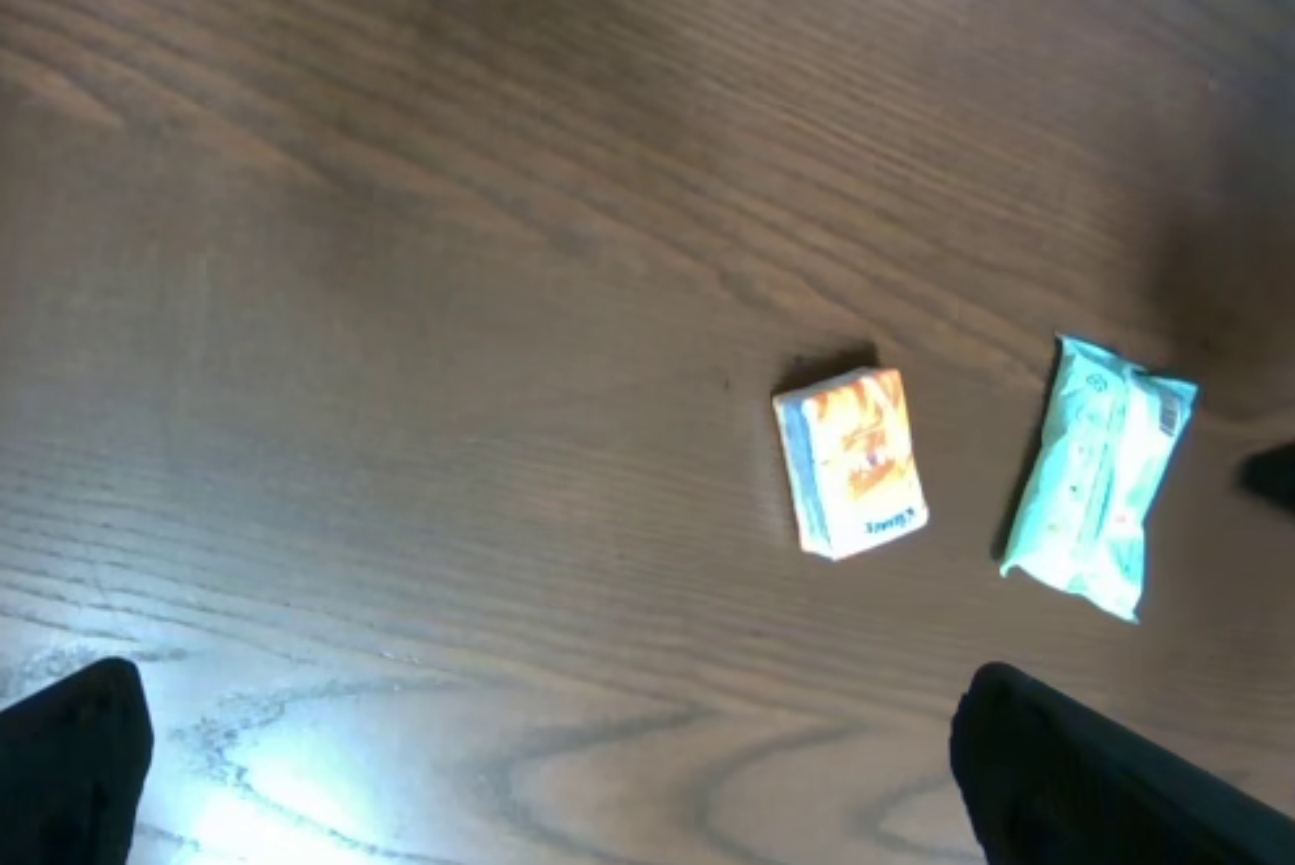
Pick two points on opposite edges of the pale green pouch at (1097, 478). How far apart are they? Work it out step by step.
Real span ≈ 12.3 cm
Edge pixels: (1068, 590), (1129, 363)
Span in the image = √((1129 - 1068)² + (590 - 363)²) = 235 px
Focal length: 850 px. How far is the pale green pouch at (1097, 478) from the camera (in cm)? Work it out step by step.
Depth = focal length · real span / span in the image = 850 · 12.3 / 235 = 44.5 cm
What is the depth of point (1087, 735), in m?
0.074
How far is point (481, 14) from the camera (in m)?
0.337
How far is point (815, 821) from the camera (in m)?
0.402
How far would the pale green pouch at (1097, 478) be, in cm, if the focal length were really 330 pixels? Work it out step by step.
Depth = focal length · real span / span in the image = 330 · 12.3 / 235 = 17.3 cm
